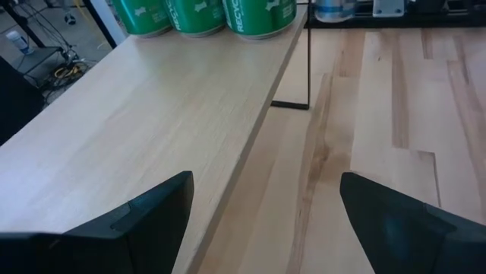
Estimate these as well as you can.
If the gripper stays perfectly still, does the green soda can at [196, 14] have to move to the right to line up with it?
yes
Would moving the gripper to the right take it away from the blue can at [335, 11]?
no
